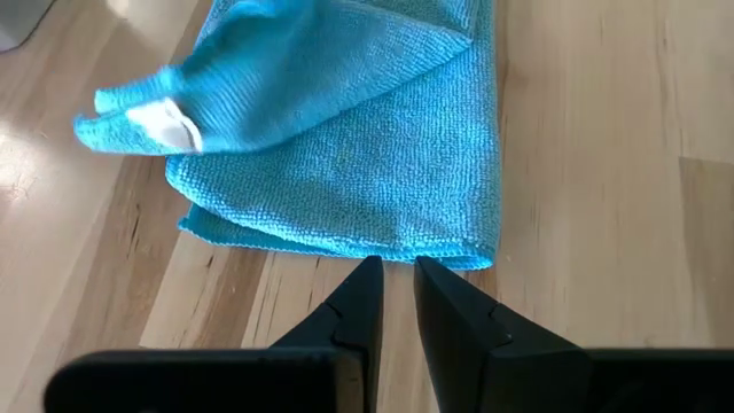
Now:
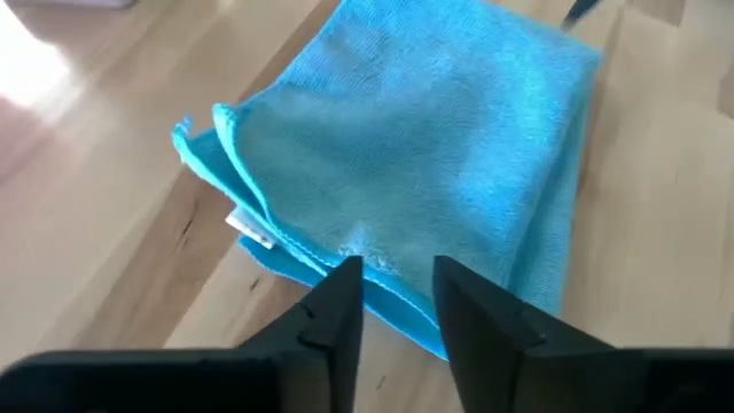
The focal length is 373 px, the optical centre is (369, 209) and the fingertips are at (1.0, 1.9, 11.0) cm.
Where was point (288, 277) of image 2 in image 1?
[238, 245]
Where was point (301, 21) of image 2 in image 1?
[194, 5]
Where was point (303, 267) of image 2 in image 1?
[253, 234]
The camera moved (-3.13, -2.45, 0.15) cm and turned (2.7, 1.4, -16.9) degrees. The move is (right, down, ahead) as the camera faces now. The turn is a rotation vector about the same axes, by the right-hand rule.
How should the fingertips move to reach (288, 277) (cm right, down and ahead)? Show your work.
Same point in image 1: (238, 245)
Lens distortion: small
Corrected for the turn = (238, 245) rotated by (-2.7, -1.4, 16.9) degrees = (220, 221)
Parallax in x = 220 − 288 = -68 px
Pixels from centre = 220 − 369 = -149 px
Depth = (focal length × move right − pixels from centre × move ahead) ÷ parallax = (373 × (-3.13) − (-149) × 0.15) ÷ (-68) = (-1167.49 − (-22.35)) ÷ (-68) = -1145.14 ÷ (-68) = 16.8 cm
Right of the camera = (x − centre x) × depth ÷ focal length = (288 − 369) × 16.8 ÷ 373 = -3.6 cm
Down from the camera = (y − centre y) × depth ÷ focal length = (277 − 209) × 16.8 ÷ 373 = 3.1 cm
From the fingertips = (right, down, depth) − fingertips = (-3.6, 3.1, 16.8) − (1.0, 1.9, 11.0) = (-4.6, 1.2, 5.8) cm
Is that point where the fingertips would close? no
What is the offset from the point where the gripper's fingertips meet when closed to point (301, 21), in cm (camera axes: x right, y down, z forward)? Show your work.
Same point in image 1: (194, 5)
Lens distortion: small
Corrected for the turn = (194, 5) rotated by (-2.7, -1.4, 16.9) degrees = (251, -17)
Parallax in x = 251 − 301 = -50 px
Pixels from centre = 251 − 369 = -118 px
Depth = (focal length × move right − pixels from centre × move ahead) ÷ parallax = (373 × (-3.13) − (-118) × 0.15) ÷ (-50) = (-1167.49 − (-17.7)) ÷ (-50) = -1149.79 ÷ (-50) = 23.0 cm
Right of the camera ≈ -4.3 cm
Down from the camera ≈ -11.8 cm
From the fingertips = (right, down, depth) − fingertips = (-4.3, -11.8, 23.0) − (1.0, 1.9, 11.0) = (-5.3, -13.7, 12.0) cm
Is that point where the fingertips would close? no
